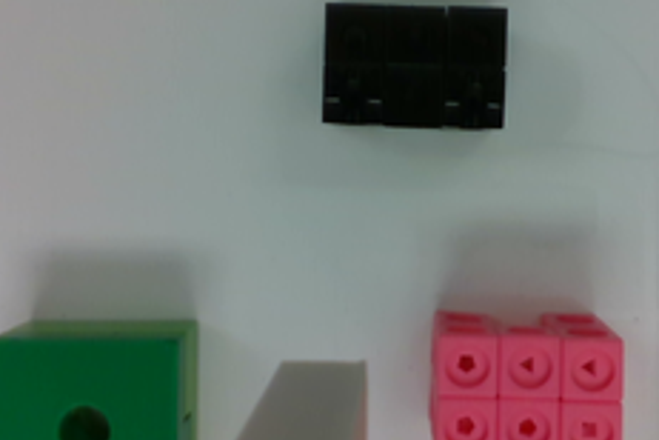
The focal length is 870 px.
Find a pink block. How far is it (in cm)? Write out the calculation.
Location: (589, 427)
Opposite edges: (560, 431), (620, 431)
Apparent span = 620 - 560 = 60 px
Actual span ≈ 1.9 cm
Distance = focal length · actual span / apparent span = 870 · 1.9 / 60 = 27.6 cm
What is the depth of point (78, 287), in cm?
31.3
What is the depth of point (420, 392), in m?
0.315
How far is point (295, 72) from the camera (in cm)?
31.1
